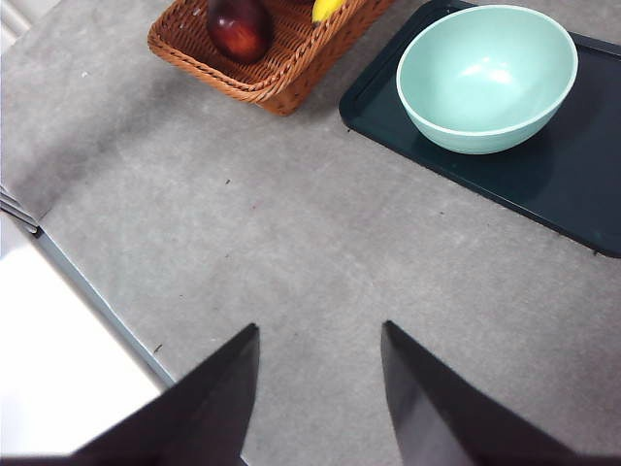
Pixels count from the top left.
Depth reading at pixel <87, 390>? No need to be exact. Say it as you would aloud. -> fourteen inches
Could you estimate how far pixel <473, 90> is from the camera? No need to be exact. Say it as you would aloud. -> fourteen inches
Depth to pixel <601, 291>, please. No need to be exact. Say it as you would aloud. -> eleven inches
Say the depth of pixel <562, 397>. No need to be exact. Say it as you would aloud. -> ten inches
From this vantage point, how far off is pixel <89, 112>? No need to be exact. Say it as you would aloud. -> twenty inches
Pixel <212, 349> closer than 5.7 inches to the lens? Return a boolean. -> false
How far does the camera sit from pixel <202, 46>? No need to be exact. Say it as you would aloud. -> nineteen inches
